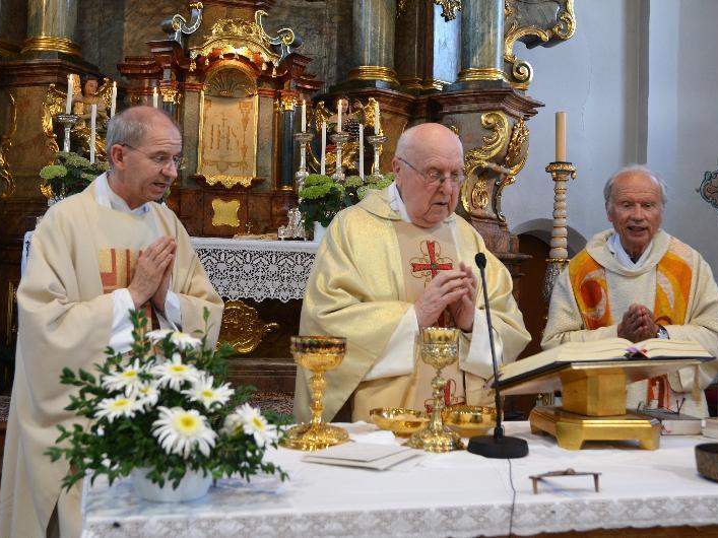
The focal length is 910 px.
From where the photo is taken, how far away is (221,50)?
6.78 metres

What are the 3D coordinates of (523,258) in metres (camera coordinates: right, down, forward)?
(1.38, -0.09, 7.62)

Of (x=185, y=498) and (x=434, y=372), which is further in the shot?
(x=434, y=372)

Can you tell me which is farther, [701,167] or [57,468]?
[701,167]

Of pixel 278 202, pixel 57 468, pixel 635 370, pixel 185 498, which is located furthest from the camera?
pixel 278 202

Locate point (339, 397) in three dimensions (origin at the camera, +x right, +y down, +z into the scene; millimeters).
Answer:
(-70, 468, 3305)

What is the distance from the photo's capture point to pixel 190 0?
718cm

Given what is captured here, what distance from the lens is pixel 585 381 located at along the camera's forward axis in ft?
7.91

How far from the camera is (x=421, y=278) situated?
3635 mm

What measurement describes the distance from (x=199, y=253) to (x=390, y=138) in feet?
8.06

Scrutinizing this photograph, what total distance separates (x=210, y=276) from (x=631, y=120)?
6474mm

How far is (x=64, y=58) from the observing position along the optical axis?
682cm

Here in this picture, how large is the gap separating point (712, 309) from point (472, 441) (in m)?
1.60

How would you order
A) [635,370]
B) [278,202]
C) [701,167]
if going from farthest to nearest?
[701,167] → [278,202] → [635,370]

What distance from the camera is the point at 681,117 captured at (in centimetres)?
1026

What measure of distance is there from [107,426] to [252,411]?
0.30 metres

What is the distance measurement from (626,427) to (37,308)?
1924 mm

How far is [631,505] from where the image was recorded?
195 centimetres

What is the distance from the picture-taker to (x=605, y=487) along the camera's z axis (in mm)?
2030

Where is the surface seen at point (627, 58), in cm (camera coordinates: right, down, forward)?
(310, -243, 1049)

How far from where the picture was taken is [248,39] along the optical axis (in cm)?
683

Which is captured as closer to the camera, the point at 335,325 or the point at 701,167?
the point at 335,325

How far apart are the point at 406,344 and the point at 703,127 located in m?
8.20
